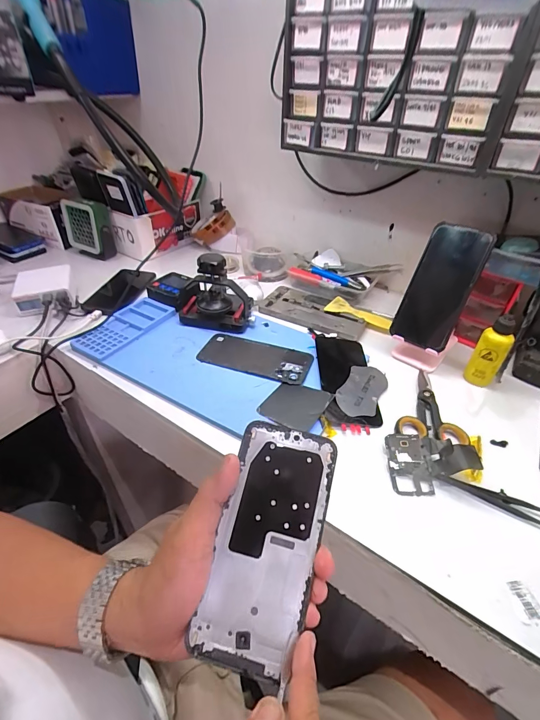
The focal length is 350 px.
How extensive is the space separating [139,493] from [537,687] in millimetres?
724

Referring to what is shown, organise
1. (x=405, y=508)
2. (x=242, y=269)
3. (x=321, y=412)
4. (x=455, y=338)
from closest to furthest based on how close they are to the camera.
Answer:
(x=405, y=508) → (x=321, y=412) → (x=455, y=338) → (x=242, y=269)

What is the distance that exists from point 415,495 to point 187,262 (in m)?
0.673

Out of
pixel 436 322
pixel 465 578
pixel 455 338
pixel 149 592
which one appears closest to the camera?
pixel 149 592

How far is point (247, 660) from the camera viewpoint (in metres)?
0.231

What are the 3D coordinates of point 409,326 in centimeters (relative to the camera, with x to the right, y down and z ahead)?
(19.6, -4.8, 50.0)

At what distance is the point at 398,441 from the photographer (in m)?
0.390

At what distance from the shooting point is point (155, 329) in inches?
21.78

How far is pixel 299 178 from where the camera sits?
670mm

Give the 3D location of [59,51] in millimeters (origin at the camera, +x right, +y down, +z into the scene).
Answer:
(-334, -489, 563)

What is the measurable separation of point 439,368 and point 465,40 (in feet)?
1.244

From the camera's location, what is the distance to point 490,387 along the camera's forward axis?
48.4cm

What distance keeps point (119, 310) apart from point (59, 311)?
10.7cm

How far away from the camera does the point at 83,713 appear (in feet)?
0.783

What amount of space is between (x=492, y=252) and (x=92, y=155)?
85.9 cm

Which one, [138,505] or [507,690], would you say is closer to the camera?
[507,690]

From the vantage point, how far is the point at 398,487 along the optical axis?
361mm

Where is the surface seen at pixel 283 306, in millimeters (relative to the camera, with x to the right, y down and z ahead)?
(24, -94, 618)

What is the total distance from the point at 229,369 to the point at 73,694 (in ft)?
1.098

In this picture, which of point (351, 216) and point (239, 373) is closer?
point (239, 373)

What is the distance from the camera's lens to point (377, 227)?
0.645 meters

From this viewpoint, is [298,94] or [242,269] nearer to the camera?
[298,94]

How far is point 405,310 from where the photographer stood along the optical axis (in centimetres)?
50.5
